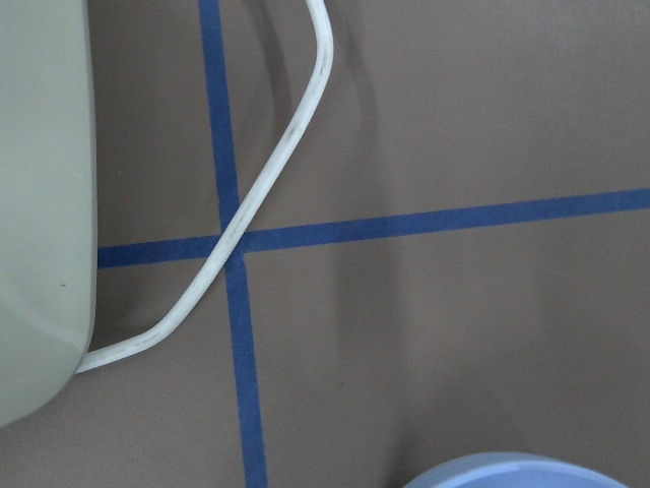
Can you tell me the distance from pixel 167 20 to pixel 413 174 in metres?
0.14

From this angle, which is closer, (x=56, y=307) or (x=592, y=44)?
(x=56, y=307)

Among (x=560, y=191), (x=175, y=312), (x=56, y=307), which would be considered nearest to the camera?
(x=56, y=307)

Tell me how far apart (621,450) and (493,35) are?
209 mm

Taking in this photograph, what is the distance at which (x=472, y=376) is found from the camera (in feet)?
0.72

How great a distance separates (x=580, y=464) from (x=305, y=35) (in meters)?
0.24

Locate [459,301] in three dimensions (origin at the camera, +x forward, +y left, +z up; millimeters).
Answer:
(223, -64, -26)

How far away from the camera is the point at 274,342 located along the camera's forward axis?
0.22 m

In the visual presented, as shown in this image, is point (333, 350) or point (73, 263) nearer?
point (73, 263)

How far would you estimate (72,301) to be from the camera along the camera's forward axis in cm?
18.0

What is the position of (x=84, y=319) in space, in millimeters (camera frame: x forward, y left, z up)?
(190, 97, -30)

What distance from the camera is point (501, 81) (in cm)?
23.2

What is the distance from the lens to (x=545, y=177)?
229 mm

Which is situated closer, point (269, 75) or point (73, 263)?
point (73, 263)

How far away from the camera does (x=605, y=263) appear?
0.23 m

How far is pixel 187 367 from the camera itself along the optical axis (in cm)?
21.6

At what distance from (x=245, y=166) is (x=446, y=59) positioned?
0.11m

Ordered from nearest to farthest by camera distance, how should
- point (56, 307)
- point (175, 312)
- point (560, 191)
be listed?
point (56, 307), point (175, 312), point (560, 191)

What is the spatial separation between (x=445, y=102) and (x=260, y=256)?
0.12m

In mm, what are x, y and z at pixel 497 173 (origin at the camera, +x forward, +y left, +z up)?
(228, -83, 35)

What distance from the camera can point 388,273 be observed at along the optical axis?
223mm

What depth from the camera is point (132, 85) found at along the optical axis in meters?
0.23

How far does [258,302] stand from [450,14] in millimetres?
170
